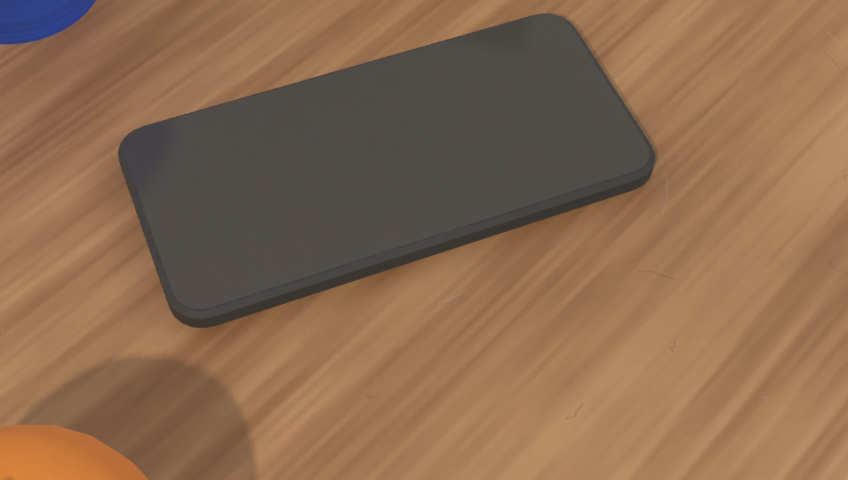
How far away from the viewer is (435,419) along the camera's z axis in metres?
0.349

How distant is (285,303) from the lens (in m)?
0.369

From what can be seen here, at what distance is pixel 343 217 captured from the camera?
1.235 ft

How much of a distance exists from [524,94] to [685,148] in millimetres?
53

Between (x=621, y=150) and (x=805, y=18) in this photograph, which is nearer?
(x=621, y=150)

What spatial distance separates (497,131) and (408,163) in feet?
0.098

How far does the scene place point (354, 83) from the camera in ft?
1.332

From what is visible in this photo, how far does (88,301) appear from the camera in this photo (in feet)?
1.208

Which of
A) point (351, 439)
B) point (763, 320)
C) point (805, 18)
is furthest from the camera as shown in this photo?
point (805, 18)

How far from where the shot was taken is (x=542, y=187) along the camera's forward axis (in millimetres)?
384

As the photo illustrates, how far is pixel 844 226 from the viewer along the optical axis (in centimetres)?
38.8

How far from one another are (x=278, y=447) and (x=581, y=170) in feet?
0.401

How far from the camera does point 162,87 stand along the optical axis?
1.360 ft

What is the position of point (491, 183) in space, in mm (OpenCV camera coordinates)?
(20, -17, 385)

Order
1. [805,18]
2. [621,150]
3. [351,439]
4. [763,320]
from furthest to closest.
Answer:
[805,18] > [621,150] > [763,320] > [351,439]

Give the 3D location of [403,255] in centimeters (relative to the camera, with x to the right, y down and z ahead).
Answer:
(-0.6, 0.4, 37.1)

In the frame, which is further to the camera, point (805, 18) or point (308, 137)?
point (805, 18)

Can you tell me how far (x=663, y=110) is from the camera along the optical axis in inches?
16.26

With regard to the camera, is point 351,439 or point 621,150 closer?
point 351,439

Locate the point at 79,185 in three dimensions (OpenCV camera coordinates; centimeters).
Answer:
(-10.3, -1.6, 39.2)

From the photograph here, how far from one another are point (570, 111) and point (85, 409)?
16.8 centimetres

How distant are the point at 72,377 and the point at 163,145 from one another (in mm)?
77

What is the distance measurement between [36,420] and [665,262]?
0.181 metres
